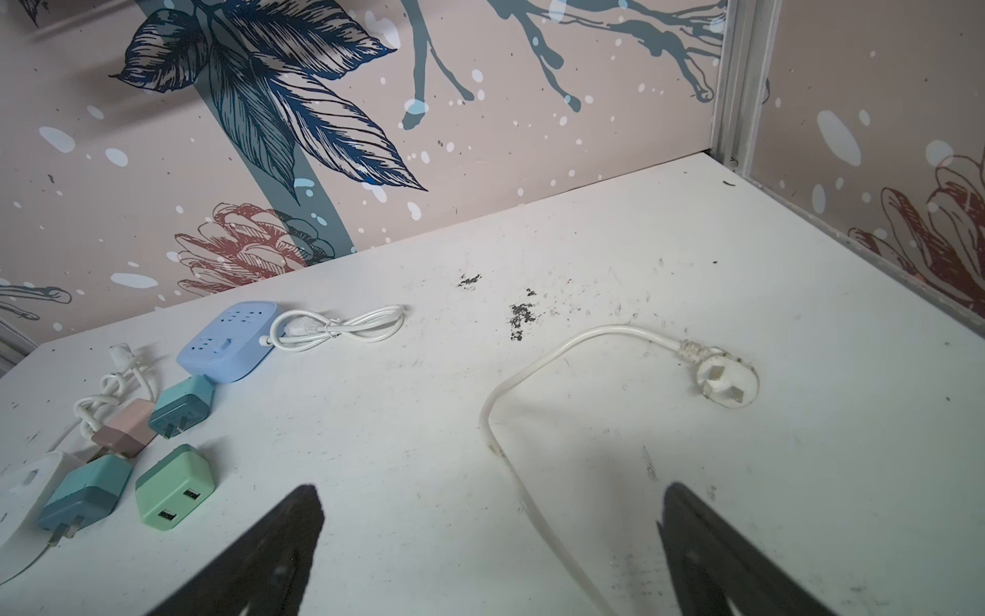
Question: Suppose a toy car drives from the teal plug located at <182, 407> straight to the photo's right side. Does it have to cross the middle of the photo?
Answer: yes

Question: If the gripper moved a little to the right in this view, would it get closer to the green plug located at <176, 484>?
Answer: no

